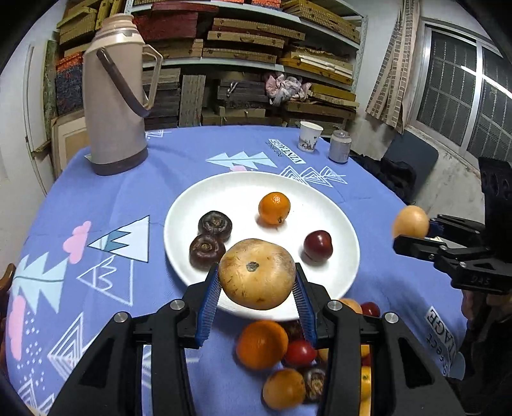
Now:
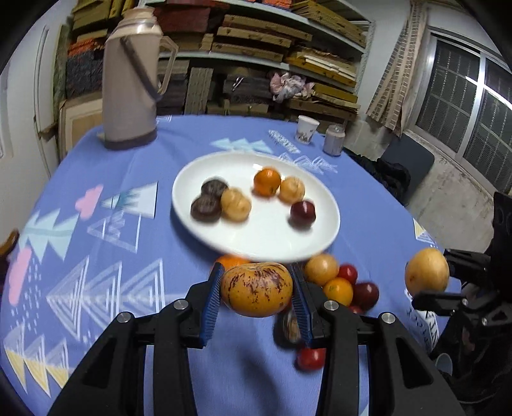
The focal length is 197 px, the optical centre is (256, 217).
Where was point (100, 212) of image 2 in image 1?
[89, 257]
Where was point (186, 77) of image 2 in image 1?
[178, 86]
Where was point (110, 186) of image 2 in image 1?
[99, 222]
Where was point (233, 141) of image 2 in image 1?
[231, 155]
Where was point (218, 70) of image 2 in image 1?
[211, 76]
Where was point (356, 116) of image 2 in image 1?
[356, 114]
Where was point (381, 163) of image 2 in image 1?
[385, 162]
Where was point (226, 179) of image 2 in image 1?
[226, 209]
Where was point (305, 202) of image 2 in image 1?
[320, 232]
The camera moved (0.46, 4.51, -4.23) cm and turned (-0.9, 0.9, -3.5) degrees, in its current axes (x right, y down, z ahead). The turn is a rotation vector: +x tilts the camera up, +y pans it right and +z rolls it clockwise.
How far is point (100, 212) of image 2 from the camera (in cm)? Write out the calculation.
Same point in image 1: (89, 257)
Lens distortion: too large to triangulate
Depth ≈ 23.7 cm
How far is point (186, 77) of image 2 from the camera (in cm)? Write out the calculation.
Same point in image 1: (178, 86)
Lens distortion: too large to triangulate
Depth ≈ 107.0 cm
